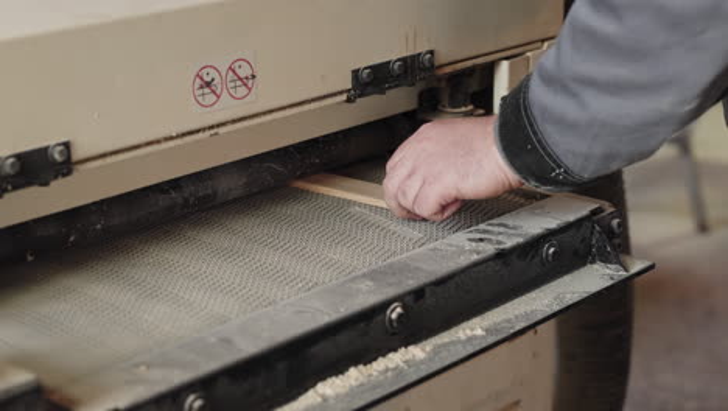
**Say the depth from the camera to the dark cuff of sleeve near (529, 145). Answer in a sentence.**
As far as I can tell, the dark cuff of sleeve near (529, 145) is 1.77 metres from the camera.

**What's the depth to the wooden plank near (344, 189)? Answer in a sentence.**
The wooden plank near (344, 189) is at a depth of 1.96 metres.

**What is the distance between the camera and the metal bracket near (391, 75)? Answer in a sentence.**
The distance from the camera to the metal bracket near (391, 75) comes out to 1.88 metres.

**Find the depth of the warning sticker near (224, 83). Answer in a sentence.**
Measured from the camera, the warning sticker near (224, 83) is 1.73 metres away.

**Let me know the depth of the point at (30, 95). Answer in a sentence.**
Seen from the camera, the point at (30, 95) lies at a depth of 1.58 metres.

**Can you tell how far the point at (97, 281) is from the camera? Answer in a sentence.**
Relative to the camera, the point at (97, 281) sits at a depth of 1.75 metres.

